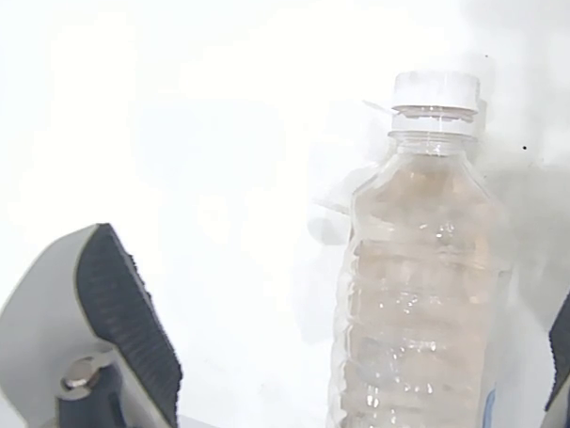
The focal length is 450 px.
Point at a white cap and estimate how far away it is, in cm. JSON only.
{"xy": [417, 89], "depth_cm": 15.1}
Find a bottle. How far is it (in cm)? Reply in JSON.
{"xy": [425, 265], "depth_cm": 15.2}
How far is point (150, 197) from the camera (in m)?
0.220
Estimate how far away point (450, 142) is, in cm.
15.5
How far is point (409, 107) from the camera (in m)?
0.153
